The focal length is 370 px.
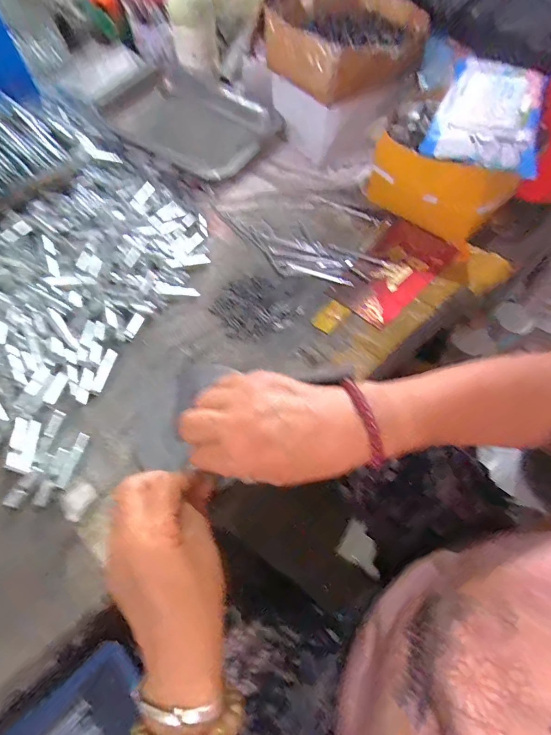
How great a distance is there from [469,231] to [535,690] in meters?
0.445

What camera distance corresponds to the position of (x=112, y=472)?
1.128 feet

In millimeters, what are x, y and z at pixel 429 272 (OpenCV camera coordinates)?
(191, -117, 456)

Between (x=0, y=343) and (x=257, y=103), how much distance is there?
520 mm

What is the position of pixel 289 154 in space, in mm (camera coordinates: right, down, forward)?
(24, -345, 604)

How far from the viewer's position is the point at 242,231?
503mm

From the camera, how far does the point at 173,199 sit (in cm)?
51.3

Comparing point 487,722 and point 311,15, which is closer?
point 487,722

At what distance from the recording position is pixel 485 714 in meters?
0.224

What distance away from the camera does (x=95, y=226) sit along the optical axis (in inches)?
17.81

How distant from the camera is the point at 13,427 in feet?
1.193

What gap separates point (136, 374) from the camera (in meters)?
0.395

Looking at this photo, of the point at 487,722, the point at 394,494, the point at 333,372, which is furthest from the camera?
the point at 394,494

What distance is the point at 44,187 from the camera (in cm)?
47.8

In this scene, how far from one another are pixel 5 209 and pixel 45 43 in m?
0.518

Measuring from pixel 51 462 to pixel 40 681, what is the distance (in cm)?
16.6

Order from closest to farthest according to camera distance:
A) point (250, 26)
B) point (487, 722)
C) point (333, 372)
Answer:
point (487, 722)
point (333, 372)
point (250, 26)

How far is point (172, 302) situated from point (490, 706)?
1.455 ft

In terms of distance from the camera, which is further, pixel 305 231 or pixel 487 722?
pixel 305 231

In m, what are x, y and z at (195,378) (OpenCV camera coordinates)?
(-0.082, 0.012, 0.381)

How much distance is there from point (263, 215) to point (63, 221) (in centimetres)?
24.9

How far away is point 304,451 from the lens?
253mm

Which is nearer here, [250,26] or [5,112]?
[5,112]
